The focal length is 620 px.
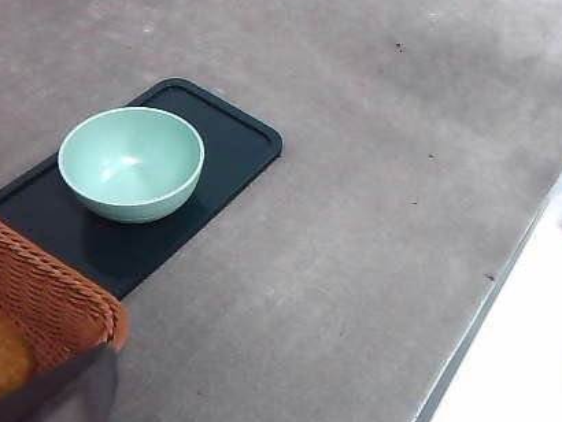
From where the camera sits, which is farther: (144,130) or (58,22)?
(58,22)

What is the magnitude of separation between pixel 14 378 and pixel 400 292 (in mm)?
308

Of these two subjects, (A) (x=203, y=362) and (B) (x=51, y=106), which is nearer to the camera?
(A) (x=203, y=362)

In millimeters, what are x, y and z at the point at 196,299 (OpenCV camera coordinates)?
(-71, 75, 541)

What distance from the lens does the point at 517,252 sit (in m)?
0.590

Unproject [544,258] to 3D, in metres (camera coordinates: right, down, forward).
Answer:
(0.255, 0.046, 0.582)

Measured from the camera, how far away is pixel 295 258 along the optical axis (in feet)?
1.875

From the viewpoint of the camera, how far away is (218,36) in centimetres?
77.6

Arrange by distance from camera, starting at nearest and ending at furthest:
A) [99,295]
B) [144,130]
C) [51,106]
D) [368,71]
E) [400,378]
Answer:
[99,295]
[400,378]
[144,130]
[51,106]
[368,71]

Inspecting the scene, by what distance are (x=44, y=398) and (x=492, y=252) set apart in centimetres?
53.8

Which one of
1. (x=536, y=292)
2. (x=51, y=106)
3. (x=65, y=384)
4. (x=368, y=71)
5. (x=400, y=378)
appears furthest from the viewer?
(x=368, y=71)

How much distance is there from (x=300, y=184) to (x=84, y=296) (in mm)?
244

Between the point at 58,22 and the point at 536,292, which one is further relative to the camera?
the point at 58,22

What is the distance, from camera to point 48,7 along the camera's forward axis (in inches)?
31.08

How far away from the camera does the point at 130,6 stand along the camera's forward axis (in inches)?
31.62

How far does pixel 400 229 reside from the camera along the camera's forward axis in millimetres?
598

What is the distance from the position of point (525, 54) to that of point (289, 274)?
1.557 ft

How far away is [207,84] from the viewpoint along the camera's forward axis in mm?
719

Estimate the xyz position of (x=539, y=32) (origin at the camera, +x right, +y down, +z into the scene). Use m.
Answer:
(0.356, -0.248, 0.828)

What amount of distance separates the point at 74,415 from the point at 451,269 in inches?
19.67

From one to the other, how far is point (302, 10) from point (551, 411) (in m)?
0.577

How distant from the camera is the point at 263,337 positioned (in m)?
0.519

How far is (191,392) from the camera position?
489 millimetres
